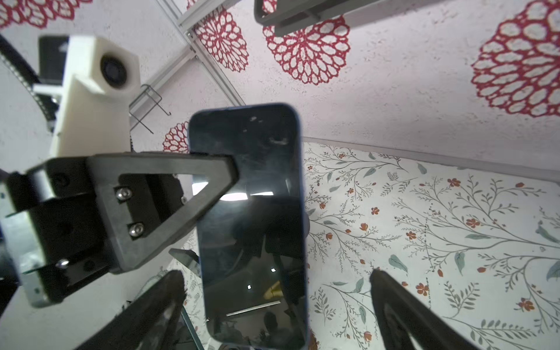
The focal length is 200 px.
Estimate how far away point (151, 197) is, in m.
0.128
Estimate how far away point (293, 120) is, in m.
0.116
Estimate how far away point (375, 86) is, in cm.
41.2
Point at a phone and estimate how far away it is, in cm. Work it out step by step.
Location: (251, 239)
Opposite edges: (198, 234), (303, 225)
Size in the image = sqrt((303 - 198)**2 + (234 - 225)**2) = 105 px
Physical size ~ 7.0 cm
Distance from the camera = focal length * physical size / size in the image = 200 * 7.0 / 105 = 13.3 cm
